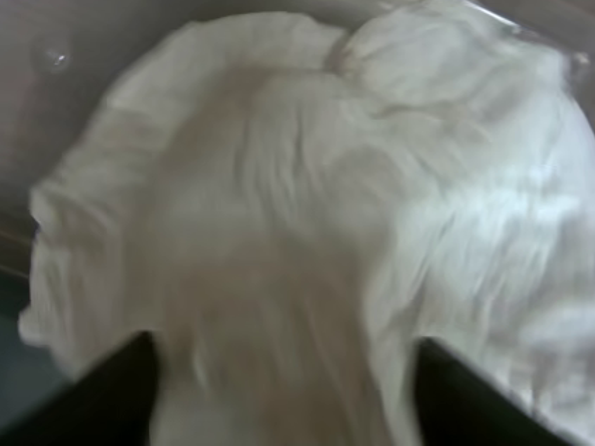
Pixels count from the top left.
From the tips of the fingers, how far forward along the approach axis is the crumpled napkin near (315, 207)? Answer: About 0.040 metres, forward only.
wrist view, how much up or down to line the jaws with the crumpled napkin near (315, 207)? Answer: Offset is 0.014 metres up.
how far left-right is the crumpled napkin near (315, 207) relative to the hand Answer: Estimate: 0.008 metres right.
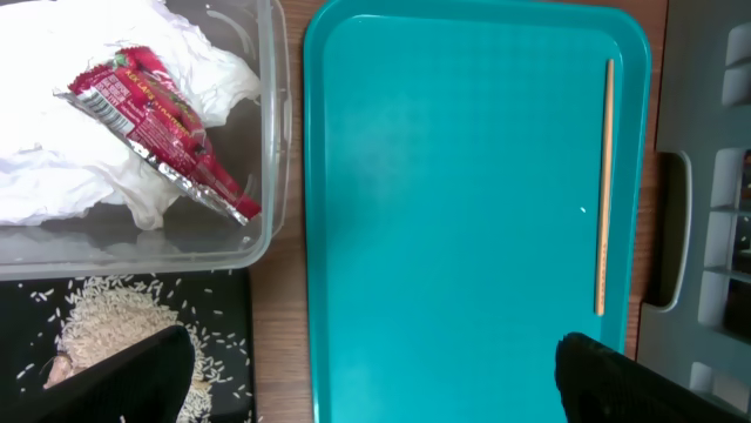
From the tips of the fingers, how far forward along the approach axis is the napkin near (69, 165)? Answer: About 0.171 metres, forward only.
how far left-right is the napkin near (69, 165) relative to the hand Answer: Estimate: 0.207 metres left.
